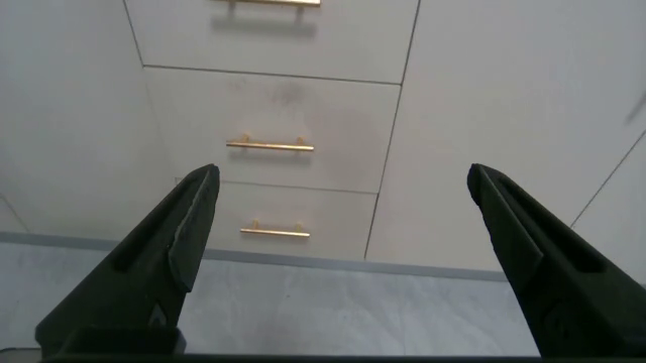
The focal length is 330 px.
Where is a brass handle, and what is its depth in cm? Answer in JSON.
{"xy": [290, 233], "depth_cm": 73.9}
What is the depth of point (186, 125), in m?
0.574
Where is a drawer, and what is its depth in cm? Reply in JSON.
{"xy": [341, 39], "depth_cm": 46.5}
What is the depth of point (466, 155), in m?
0.583
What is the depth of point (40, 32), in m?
0.483
